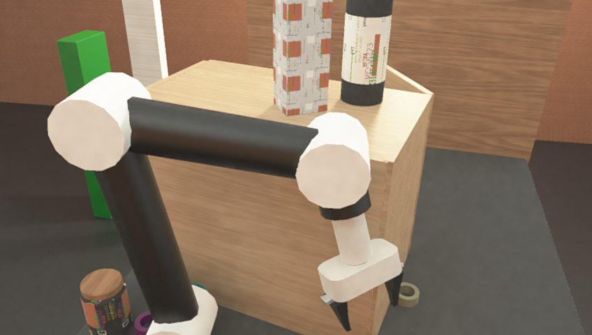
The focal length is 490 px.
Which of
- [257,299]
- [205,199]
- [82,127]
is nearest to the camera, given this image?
[82,127]

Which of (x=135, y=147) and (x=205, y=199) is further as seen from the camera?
(x=205, y=199)

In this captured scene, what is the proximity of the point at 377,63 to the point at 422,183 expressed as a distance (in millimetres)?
636

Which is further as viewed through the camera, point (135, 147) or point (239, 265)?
point (239, 265)

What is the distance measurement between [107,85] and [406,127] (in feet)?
1.451

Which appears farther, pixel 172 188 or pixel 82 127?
pixel 172 188

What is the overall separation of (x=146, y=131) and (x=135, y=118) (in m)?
0.018

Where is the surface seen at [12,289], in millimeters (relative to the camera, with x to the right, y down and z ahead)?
(-1195, 516, 2062)

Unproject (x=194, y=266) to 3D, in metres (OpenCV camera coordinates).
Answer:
(-0.192, 0.187, 0.926)

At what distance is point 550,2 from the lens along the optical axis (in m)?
1.303

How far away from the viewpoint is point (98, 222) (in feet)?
8.193

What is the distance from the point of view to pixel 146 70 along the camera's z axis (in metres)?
2.034

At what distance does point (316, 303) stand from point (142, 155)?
0.410 metres

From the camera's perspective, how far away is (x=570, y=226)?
2.536 meters

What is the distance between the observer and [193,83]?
941 mm

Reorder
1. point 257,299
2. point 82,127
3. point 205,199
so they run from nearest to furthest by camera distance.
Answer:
point 82,127 < point 205,199 < point 257,299

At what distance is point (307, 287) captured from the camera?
0.829 meters

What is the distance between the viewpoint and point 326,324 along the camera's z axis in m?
0.849

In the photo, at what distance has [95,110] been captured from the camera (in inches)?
20.79

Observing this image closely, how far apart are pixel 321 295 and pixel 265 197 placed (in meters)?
0.196

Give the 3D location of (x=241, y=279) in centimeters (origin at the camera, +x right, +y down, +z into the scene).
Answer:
(-9.9, 20.3, 88.8)

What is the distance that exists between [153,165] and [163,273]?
25.5 cm

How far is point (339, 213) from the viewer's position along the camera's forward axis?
1.992 ft
